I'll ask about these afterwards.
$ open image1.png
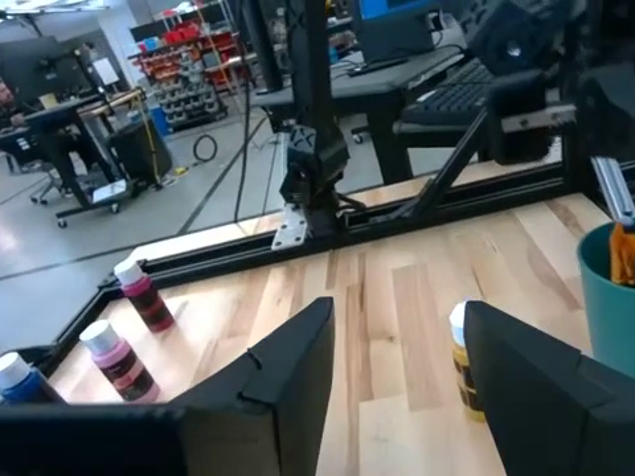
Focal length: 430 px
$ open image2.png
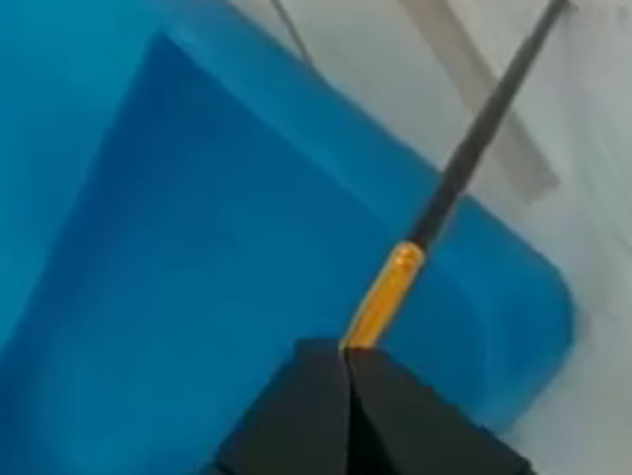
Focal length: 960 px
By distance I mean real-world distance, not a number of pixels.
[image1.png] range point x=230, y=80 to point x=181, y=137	98cm
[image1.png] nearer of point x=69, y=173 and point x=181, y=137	point x=69, y=173
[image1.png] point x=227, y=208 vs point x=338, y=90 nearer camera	point x=338, y=90
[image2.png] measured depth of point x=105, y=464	34cm
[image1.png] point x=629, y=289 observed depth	23cm
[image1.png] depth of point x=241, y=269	66cm
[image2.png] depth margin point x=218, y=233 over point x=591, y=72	7cm
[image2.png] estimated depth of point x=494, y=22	25cm
